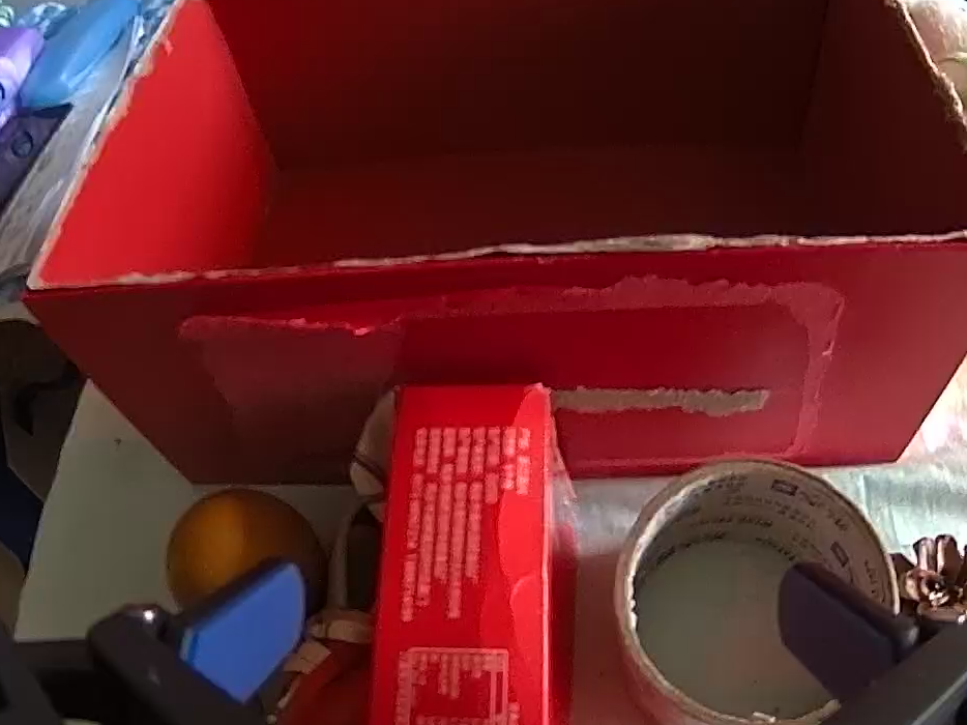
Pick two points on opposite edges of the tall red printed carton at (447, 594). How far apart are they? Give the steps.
Physical size ≈ 4.6 cm
Endpoints: (377, 594), (555, 596)
Size in the image = √((555 - 377)² + (596 - 594)²) = 178 px
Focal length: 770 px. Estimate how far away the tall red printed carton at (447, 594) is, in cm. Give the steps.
Depth = focal length × physical size / size in the image = 770 × 4.6 / 178 = 19.9 cm
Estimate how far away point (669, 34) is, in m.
0.333
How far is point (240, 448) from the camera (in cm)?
27.3
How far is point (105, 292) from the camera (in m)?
0.194
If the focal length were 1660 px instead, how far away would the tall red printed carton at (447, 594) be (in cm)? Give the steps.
Depth = focal length × physical size / size in the image = 1660 × 4.6 / 178 = 42.9 cm
